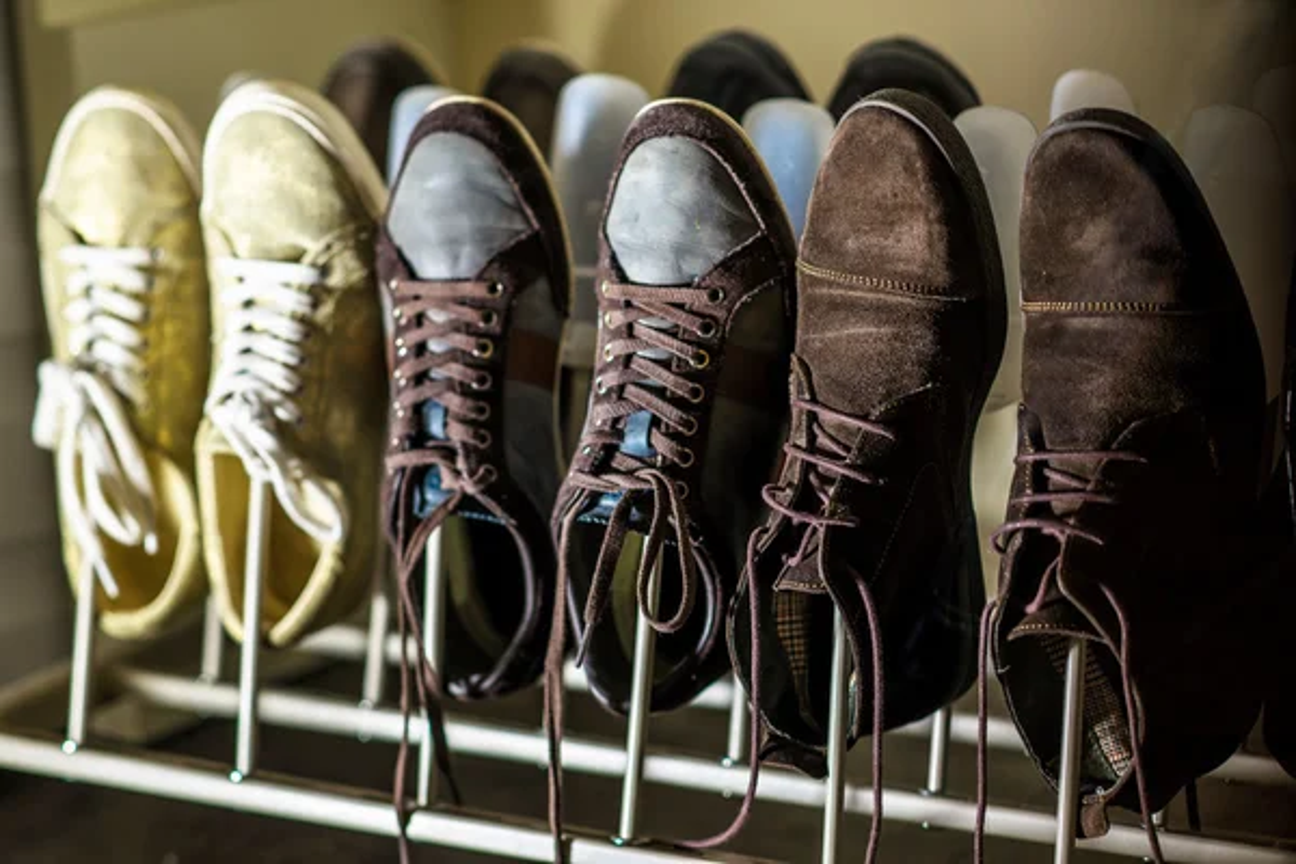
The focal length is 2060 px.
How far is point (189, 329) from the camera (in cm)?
102.0
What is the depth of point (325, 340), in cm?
97.2
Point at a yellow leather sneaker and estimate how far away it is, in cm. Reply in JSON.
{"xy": [292, 359], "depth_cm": 96.4}
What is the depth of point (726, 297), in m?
0.88
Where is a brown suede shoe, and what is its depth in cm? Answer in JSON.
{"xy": [1135, 474], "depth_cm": 80.9}
